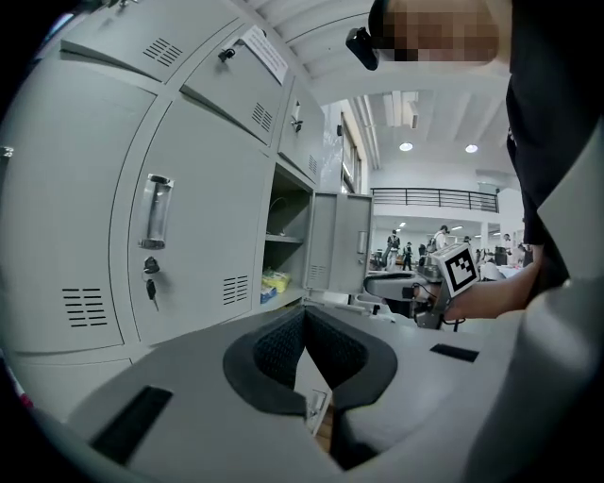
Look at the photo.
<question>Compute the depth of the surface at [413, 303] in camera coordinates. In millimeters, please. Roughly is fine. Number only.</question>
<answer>207</answer>
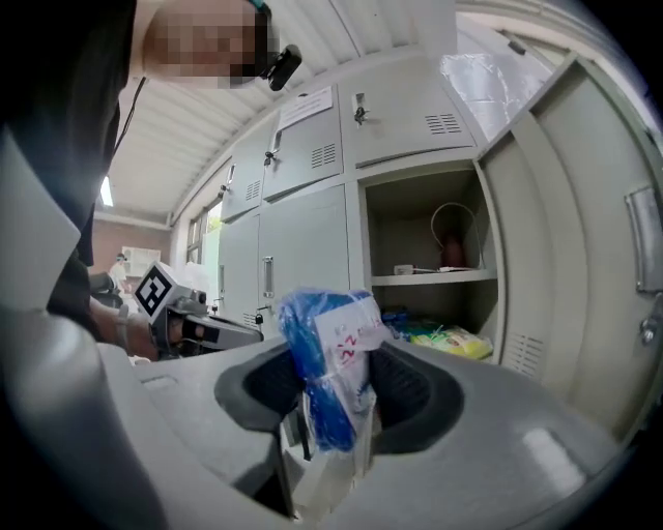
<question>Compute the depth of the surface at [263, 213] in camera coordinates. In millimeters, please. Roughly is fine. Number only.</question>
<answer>439</answer>
